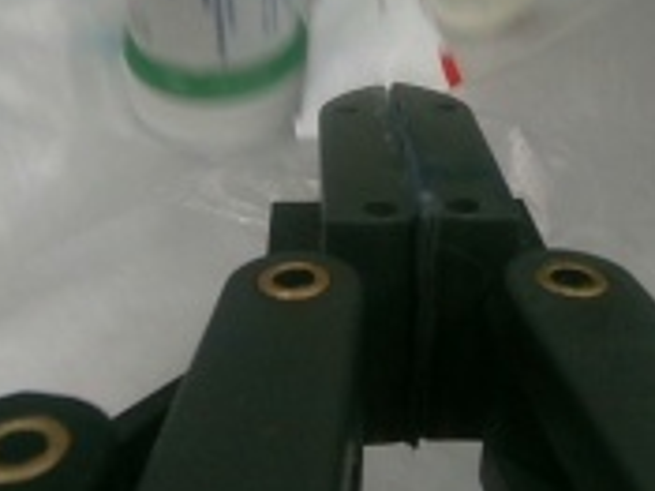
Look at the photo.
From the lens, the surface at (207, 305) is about 15 centimeters away.
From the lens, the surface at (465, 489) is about 13 centimeters away.
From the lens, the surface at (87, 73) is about 18 centimeters away.
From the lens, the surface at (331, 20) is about 19 centimeters away.
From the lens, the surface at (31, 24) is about 19 centimeters away.
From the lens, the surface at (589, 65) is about 20 centimeters away.
